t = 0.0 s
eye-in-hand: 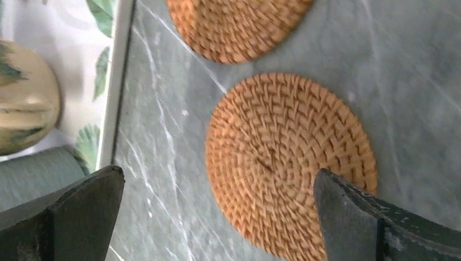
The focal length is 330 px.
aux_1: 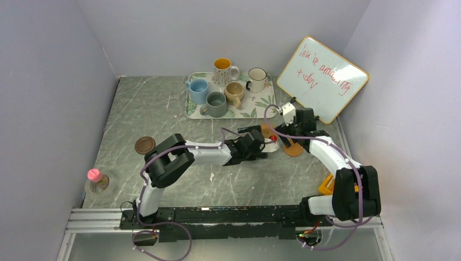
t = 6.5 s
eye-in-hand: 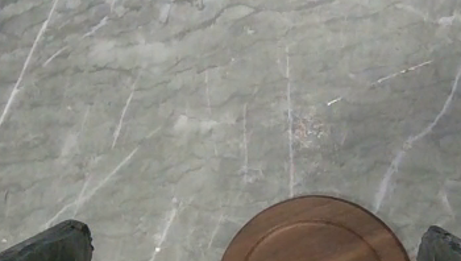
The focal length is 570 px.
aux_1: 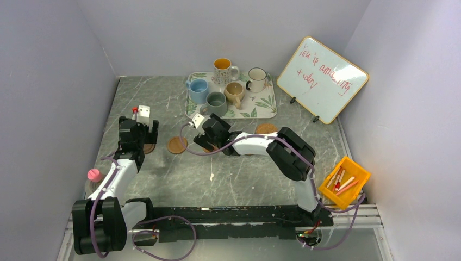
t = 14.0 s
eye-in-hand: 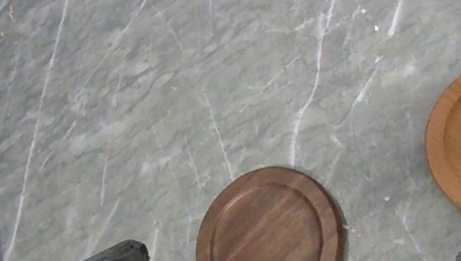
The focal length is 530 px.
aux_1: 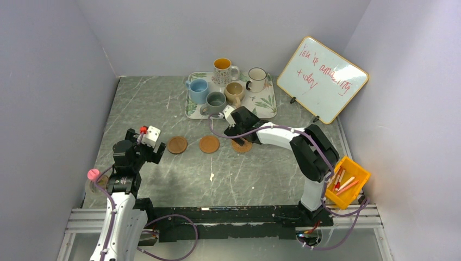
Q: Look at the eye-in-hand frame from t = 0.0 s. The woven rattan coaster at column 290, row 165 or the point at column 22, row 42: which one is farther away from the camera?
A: the point at column 22, row 42
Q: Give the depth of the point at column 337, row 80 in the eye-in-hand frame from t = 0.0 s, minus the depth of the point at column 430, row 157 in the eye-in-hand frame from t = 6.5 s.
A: -0.09 metres
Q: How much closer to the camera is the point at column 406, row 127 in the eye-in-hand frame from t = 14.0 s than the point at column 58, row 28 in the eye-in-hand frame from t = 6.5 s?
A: 0.06 metres
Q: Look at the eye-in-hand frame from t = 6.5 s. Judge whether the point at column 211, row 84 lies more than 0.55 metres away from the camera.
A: no
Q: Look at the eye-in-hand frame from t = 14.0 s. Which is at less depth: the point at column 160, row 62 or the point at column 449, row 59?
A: the point at column 449, row 59
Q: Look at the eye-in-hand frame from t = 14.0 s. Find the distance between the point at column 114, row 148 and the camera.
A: 0.38 metres
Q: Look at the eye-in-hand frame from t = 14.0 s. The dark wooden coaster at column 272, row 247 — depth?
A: 0.29 metres
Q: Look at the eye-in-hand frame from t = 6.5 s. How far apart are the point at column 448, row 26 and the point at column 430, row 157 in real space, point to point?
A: 0.06 metres
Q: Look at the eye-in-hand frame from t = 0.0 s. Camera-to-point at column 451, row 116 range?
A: 0.12 metres
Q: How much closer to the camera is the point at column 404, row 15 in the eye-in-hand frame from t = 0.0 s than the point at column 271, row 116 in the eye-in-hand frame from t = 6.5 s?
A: 0.15 metres
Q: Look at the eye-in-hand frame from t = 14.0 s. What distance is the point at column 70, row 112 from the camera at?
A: 0.42 metres
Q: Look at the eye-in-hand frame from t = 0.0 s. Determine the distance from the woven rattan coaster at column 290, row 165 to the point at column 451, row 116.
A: 0.07 metres
